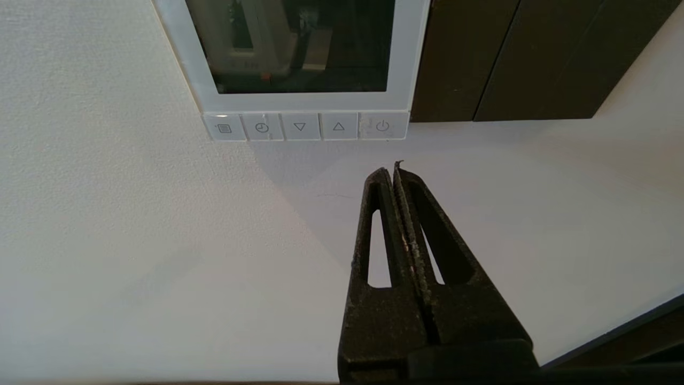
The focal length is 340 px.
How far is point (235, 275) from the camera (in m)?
0.297
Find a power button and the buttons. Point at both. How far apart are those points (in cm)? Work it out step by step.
Power button: pixel (382, 126), depth ~ 14.6 cm
Buttons: pixel (301, 126), depth ~ 14.8 cm
Gap across the image ~ 3.5 cm
Depth gap = 14.8 - 14.6 = 0.2 cm
Distance = sqrt(gap across the image**2 + depth gap**2) = sqrt(3.5**2 + 0.2**2) = 3.5 cm
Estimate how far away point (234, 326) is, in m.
0.396
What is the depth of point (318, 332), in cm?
41.5
